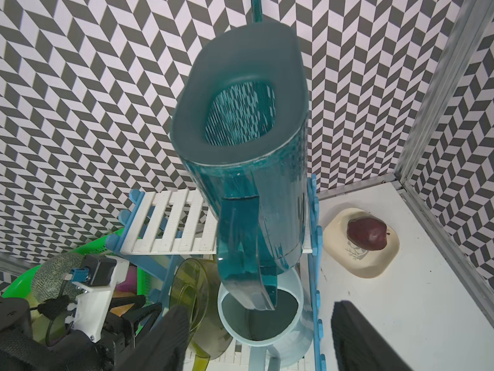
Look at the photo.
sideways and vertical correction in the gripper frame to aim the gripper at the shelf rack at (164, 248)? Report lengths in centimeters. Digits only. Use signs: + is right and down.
[-10.3, 11.5]
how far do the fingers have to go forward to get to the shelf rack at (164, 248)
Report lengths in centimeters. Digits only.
16.2
